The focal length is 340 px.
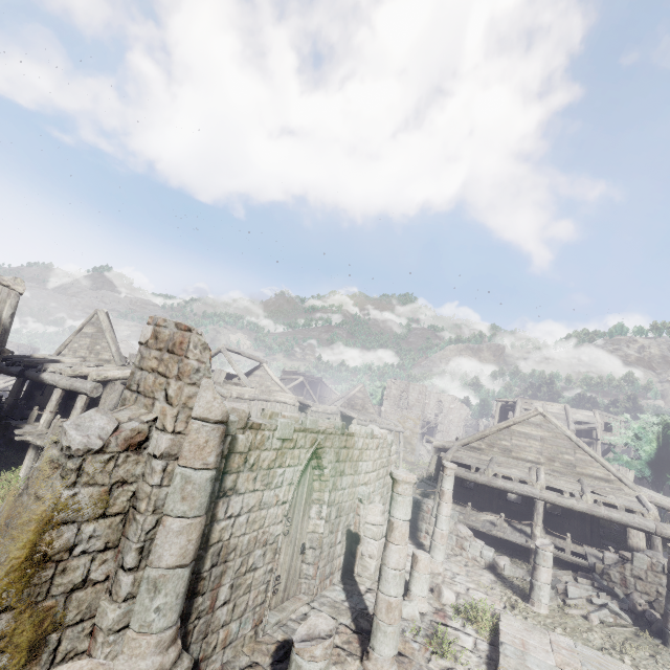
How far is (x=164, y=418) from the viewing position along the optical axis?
4.76m

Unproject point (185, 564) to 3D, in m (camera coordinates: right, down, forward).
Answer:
(-2.10, 3.24, 4.73)

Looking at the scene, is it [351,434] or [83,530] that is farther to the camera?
[351,434]

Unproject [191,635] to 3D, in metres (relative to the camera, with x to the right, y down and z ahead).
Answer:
(-2.49, 5.20, 5.79)

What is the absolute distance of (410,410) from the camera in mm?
50656

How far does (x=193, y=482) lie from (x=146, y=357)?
2.05 m

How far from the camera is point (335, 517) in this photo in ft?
33.7

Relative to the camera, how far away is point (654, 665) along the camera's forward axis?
901 centimetres

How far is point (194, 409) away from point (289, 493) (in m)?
4.17

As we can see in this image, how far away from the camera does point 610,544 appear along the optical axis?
1705 cm

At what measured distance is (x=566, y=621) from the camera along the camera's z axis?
1077 cm

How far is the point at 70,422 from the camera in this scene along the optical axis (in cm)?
419

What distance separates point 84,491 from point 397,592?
6536mm

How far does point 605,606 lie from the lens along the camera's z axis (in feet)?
36.9

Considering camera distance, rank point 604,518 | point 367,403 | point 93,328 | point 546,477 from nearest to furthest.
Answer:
point 604,518 < point 546,477 < point 93,328 < point 367,403

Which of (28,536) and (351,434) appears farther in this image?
(351,434)

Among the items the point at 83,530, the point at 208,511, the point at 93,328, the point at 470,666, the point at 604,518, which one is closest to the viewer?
the point at 83,530

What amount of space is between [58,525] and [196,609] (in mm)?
3347

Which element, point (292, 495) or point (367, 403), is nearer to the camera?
point (292, 495)

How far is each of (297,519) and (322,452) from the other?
71.6 inches

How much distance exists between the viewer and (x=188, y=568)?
4801 millimetres

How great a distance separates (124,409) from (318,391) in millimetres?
53937

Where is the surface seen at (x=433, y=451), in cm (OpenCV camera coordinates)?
(750, 885, 2539)
